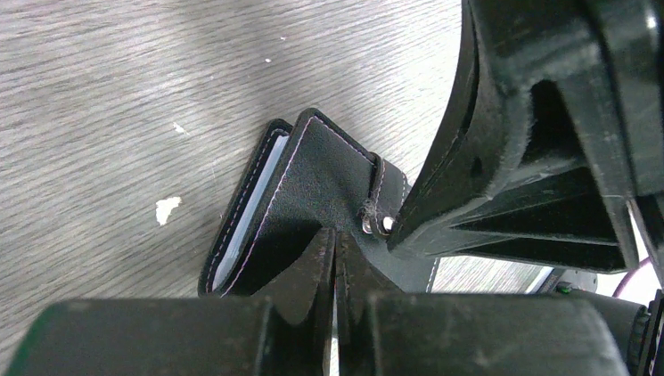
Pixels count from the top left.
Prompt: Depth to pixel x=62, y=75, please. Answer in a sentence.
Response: Measured from the camera, pixel x=62, y=75 is 4.4 inches away.

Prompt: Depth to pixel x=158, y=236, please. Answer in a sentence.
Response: Measured from the camera, pixel x=158, y=236 is 5.1 inches away.

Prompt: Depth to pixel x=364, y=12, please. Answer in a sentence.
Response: Measured from the camera, pixel x=364, y=12 is 7.1 inches away.

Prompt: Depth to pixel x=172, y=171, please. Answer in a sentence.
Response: Measured from the camera, pixel x=172, y=171 is 5.2 inches away.

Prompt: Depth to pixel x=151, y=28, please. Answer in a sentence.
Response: Measured from the camera, pixel x=151, y=28 is 4.9 inches away.

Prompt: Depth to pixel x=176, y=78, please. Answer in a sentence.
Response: Measured from the camera, pixel x=176, y=78 is 5.1 inches away.

